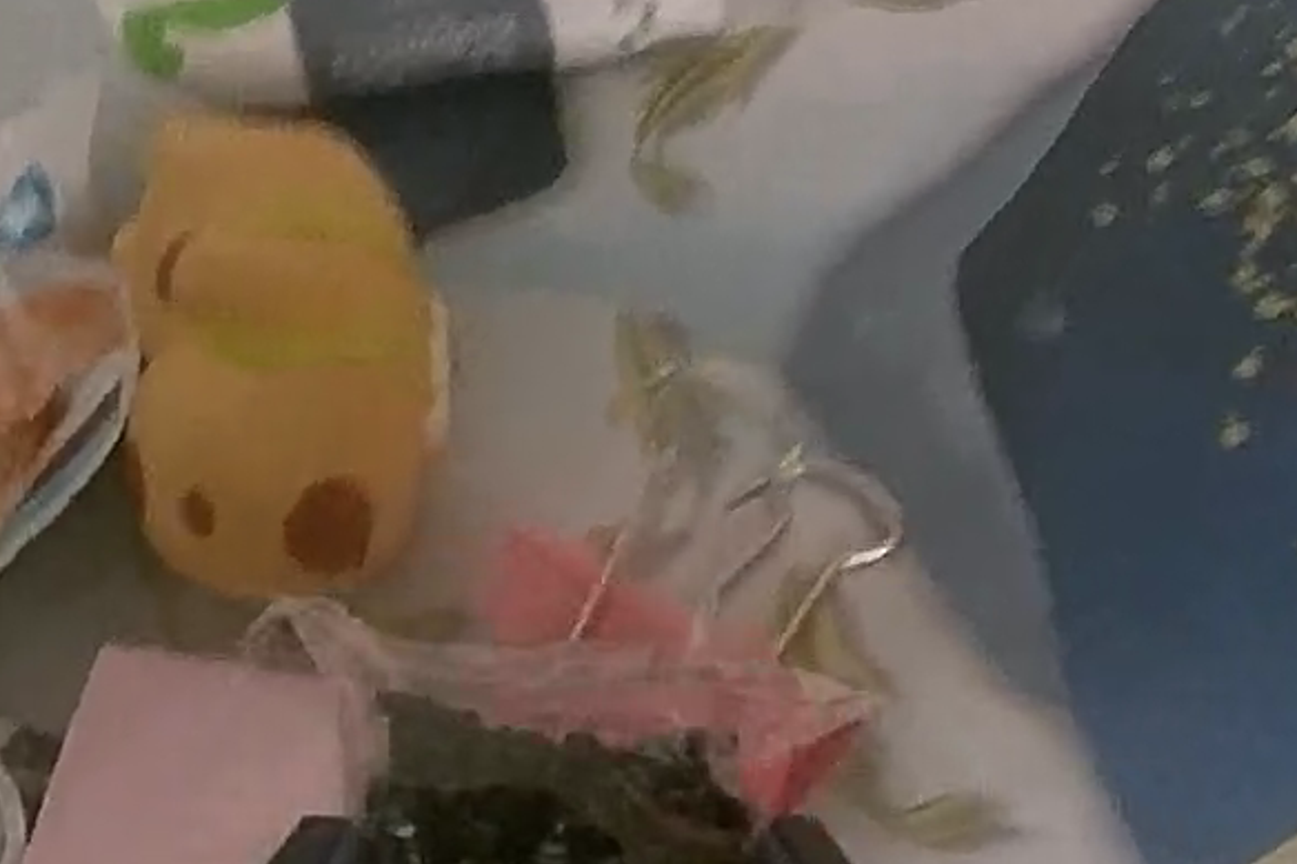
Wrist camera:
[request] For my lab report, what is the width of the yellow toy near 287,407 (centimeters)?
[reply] I'd estimate 4.4cm.
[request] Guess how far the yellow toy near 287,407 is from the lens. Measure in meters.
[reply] About 0.226m from the camera.
